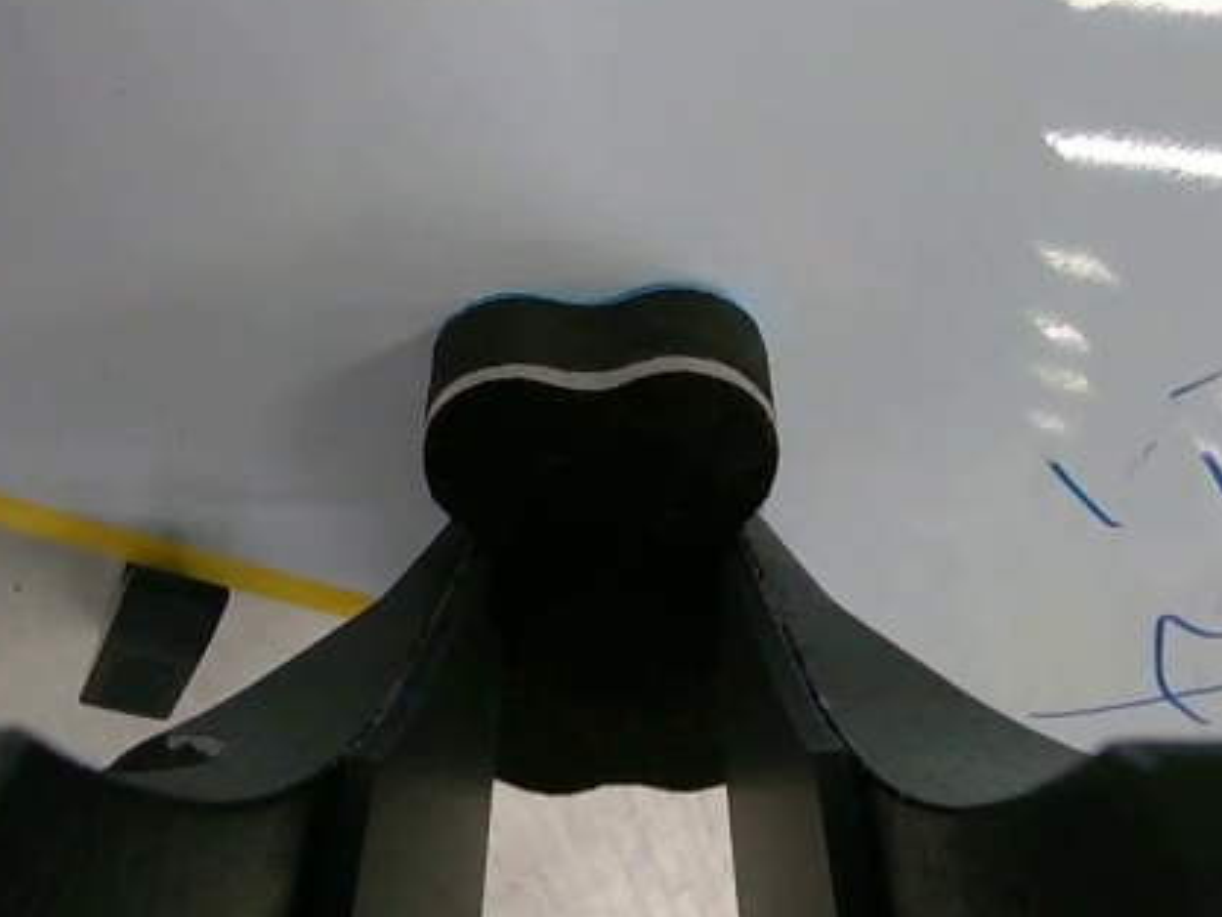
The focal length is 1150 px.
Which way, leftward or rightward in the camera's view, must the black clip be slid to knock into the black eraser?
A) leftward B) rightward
B

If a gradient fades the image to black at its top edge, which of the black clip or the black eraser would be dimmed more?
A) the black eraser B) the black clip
A

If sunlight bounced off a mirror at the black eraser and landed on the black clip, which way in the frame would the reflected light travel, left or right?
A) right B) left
B

